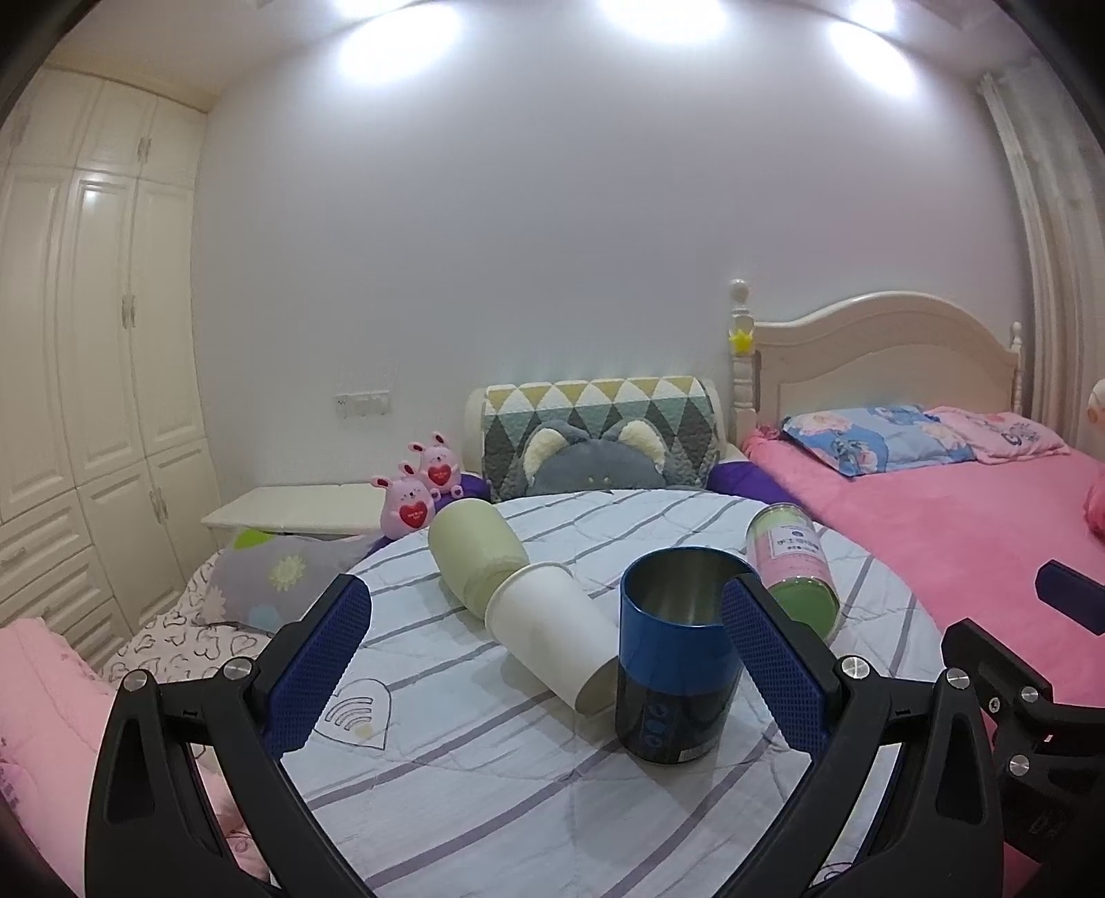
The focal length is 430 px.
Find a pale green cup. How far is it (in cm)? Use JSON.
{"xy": [476, 557], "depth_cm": 32.8}
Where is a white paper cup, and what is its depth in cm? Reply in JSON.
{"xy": [550, 640], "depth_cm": 23.5}
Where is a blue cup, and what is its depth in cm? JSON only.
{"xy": [679, 650], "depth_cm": 15.6}
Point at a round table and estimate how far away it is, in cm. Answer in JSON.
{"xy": [484, 782], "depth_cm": 17.7}
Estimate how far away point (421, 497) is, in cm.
81.1
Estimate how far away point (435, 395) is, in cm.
140.4
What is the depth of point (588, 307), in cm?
127.6
